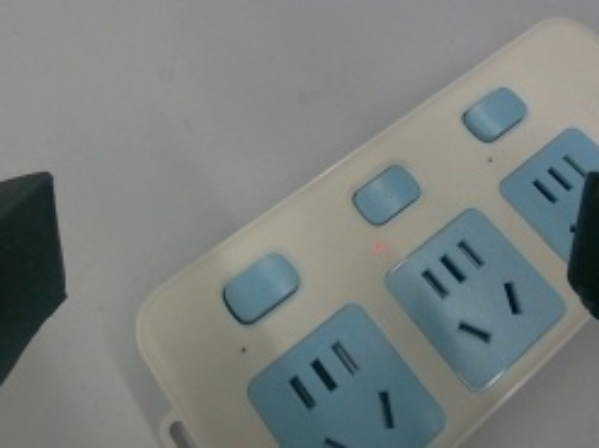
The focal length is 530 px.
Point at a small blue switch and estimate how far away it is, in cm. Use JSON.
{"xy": [495, 115], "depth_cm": 15.0}
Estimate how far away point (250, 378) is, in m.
0.122
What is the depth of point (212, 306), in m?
0.128
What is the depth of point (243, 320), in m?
0.126
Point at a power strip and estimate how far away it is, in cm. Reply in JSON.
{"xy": [364, 320], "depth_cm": 12.7}
